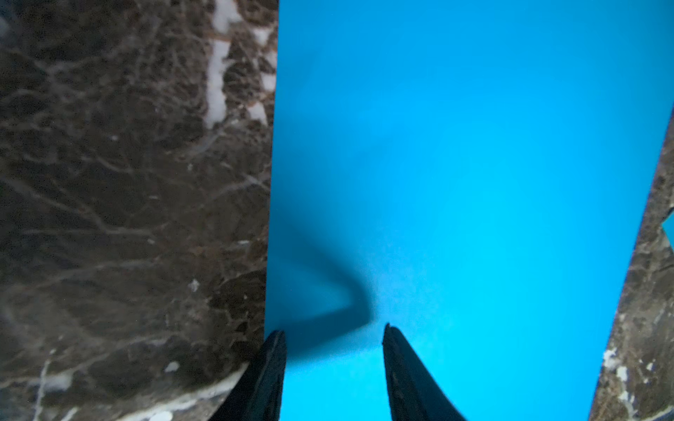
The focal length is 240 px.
Prompt: Shift the hand to face the blue paper at column 471, row 123: how much over and up or down? Tell me briefly.
Response: I'd say 2 inches to the right and 3 inches up.

